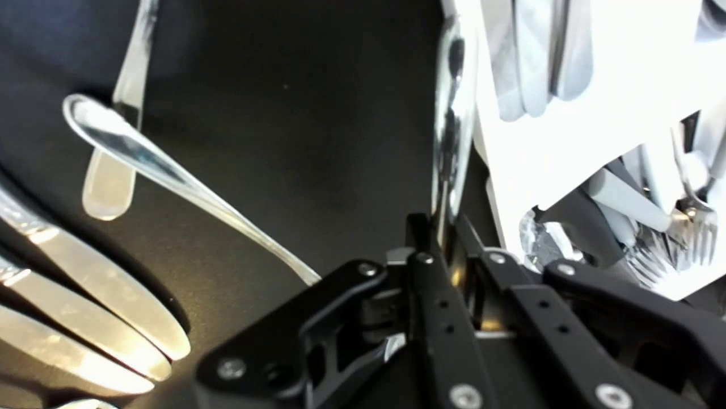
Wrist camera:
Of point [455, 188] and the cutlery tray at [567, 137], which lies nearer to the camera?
point [455, 188]
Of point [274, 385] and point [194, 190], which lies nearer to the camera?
point [274, 385]
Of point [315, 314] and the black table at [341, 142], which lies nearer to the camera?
point [315, 314]
